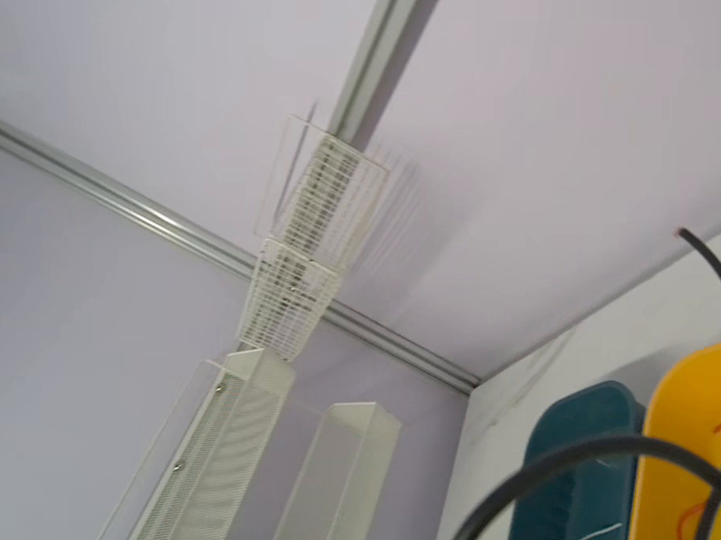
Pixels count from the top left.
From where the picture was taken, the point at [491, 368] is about 939 millimetres away.
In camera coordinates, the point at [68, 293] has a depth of 863 millimetres.
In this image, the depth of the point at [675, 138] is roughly 477 millimetres.
